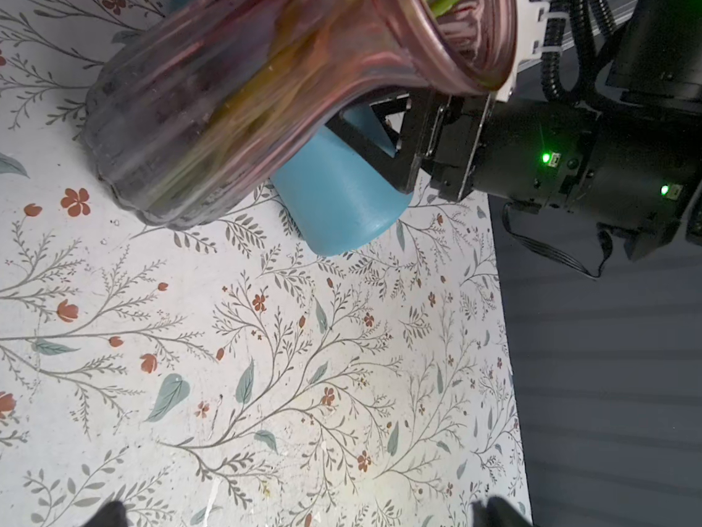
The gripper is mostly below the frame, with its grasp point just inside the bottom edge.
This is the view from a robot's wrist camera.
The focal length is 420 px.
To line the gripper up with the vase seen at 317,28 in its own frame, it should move 0.5 centimetres to the right and 9.7 centimetres up.
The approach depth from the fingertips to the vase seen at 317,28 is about 9.4 centimetres.
